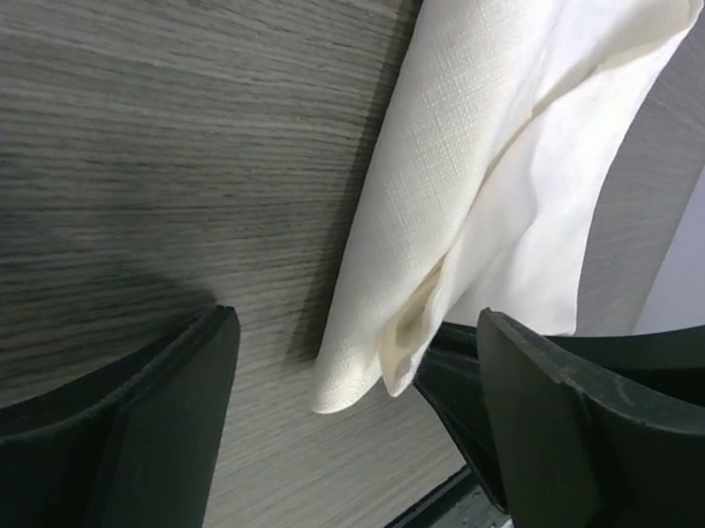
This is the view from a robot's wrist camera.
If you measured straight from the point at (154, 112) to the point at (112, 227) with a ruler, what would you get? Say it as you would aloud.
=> Three centimetres
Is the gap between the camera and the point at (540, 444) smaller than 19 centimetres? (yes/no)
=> Yes
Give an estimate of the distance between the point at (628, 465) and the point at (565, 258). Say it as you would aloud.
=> Twenty-seven centimetres
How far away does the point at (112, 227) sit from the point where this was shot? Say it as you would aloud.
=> Twelve centimetres
